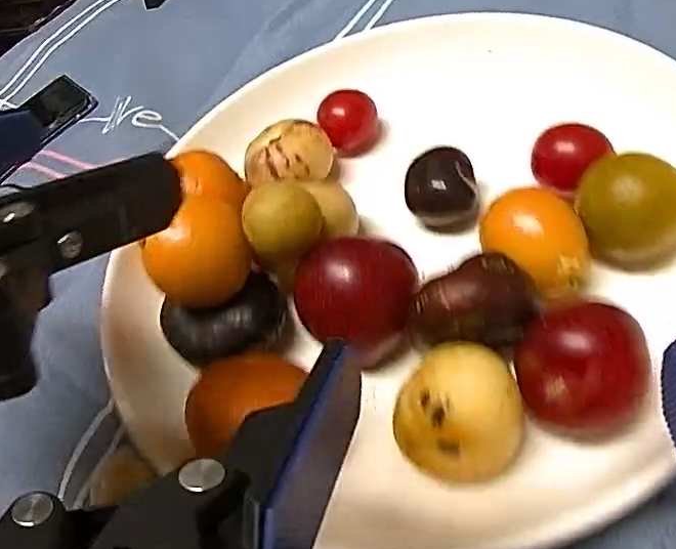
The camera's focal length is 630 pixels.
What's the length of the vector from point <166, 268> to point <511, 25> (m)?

approx 0.20 m

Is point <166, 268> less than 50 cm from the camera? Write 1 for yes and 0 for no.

1

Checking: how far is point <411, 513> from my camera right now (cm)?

It's 18 cm away.

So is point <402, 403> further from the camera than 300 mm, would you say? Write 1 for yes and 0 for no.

0

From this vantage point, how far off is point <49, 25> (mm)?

Estimated at 526 mm.

